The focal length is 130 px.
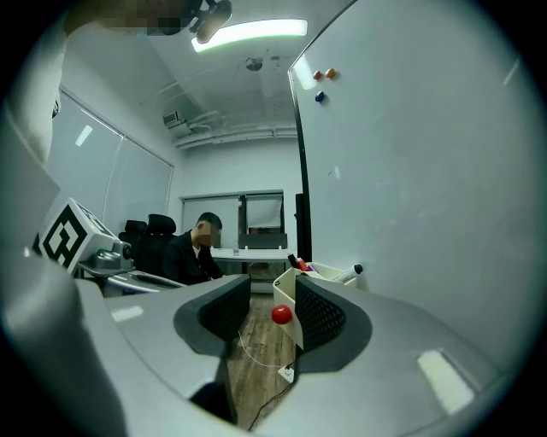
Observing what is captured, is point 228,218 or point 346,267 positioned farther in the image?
point 228,218

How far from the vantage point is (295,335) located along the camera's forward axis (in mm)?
157

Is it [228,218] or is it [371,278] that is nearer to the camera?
[371,278]

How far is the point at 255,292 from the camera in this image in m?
2.10

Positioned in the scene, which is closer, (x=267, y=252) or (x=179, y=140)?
(x=267, y=252)

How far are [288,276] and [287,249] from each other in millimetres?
1826

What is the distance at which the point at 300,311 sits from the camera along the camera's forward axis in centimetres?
9.6

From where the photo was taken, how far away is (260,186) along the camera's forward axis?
2.28 m

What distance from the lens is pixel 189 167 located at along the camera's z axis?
2.42 m

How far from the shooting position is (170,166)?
209.7 centimetres

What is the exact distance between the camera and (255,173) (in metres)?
2.30

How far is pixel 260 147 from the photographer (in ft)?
7.66

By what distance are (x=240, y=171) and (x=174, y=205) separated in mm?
1514

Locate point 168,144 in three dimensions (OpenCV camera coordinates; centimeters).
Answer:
(-209.3, -141.8, 197.1)

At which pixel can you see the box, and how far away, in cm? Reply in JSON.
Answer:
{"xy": [291, 289], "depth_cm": 24.2}

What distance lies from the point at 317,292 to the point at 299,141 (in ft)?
1.20

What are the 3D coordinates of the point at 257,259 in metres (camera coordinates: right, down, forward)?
(-0.195, 0.540, 1.517)

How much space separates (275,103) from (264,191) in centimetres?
169.4
